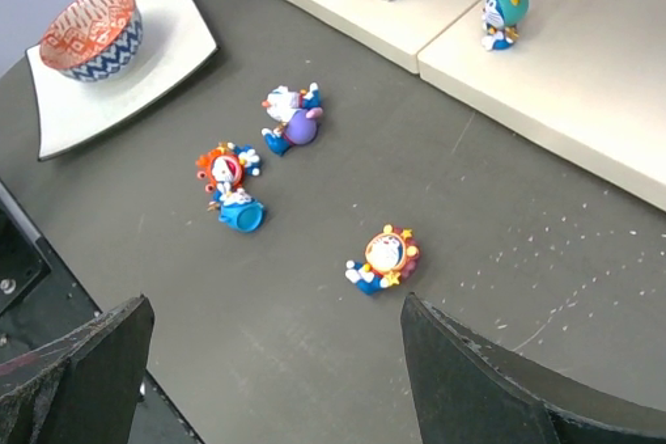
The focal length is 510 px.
Q: From the camera's perspective, should a hand pushing the teal toy at x=505, y=3 sideways away from the gripper start on its right or left side?
A: left
Q: To swap the sun-faced toy at x=391, y=253 and the teal toy at x=505, y=3, which way should someone at the camera slide the sun-faced toy at x=391, y=253, left or right?
A: right
